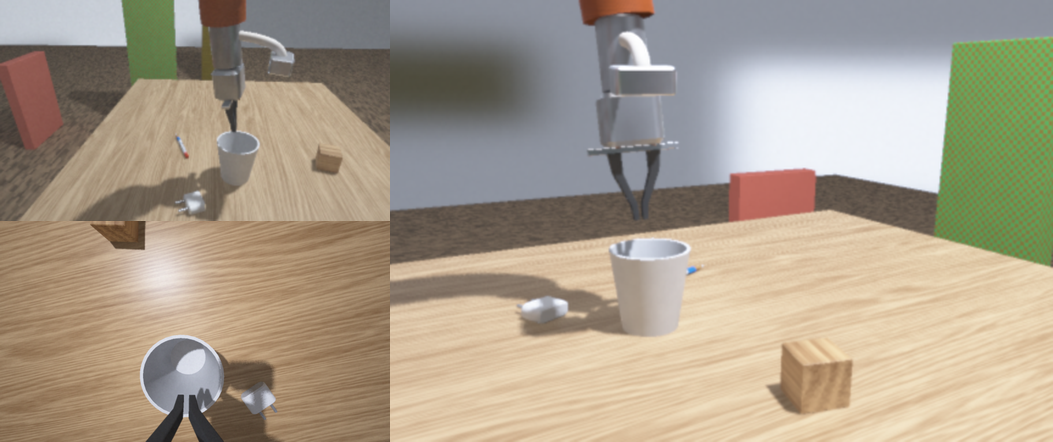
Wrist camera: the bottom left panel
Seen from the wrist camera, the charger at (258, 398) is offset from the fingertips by 9.8 cm to the right.
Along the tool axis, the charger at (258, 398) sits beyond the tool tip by 8.1 cm.
